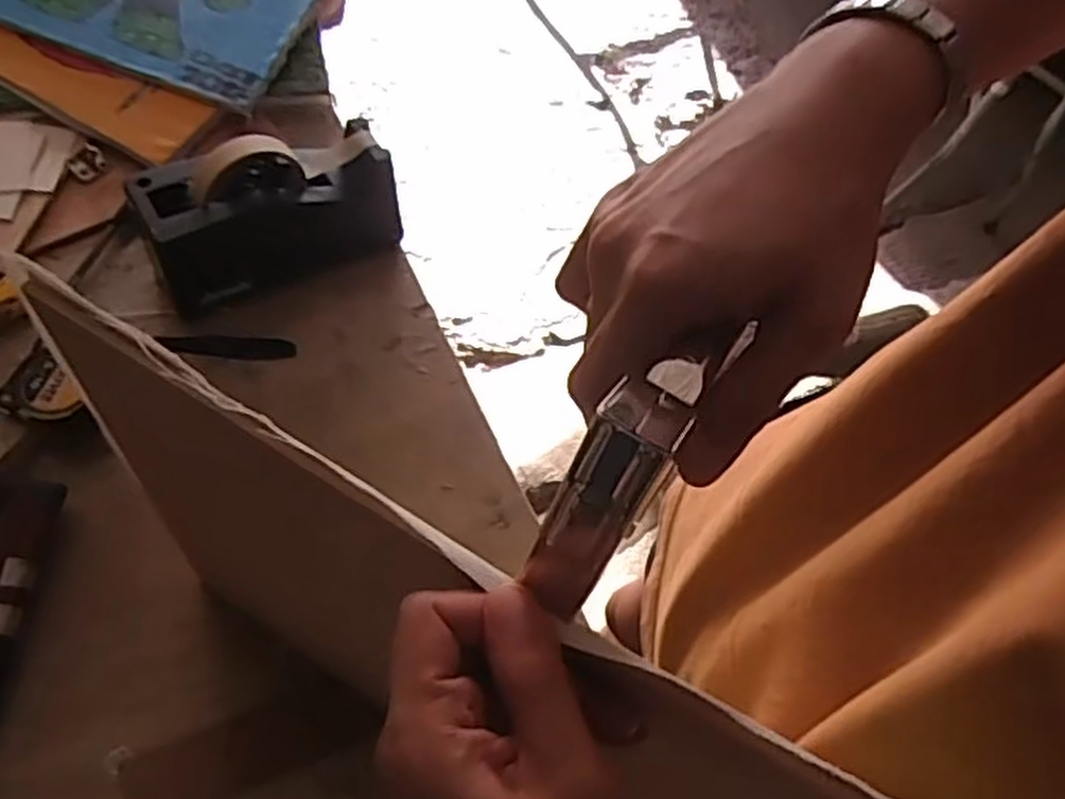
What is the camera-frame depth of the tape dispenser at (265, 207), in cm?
65.7
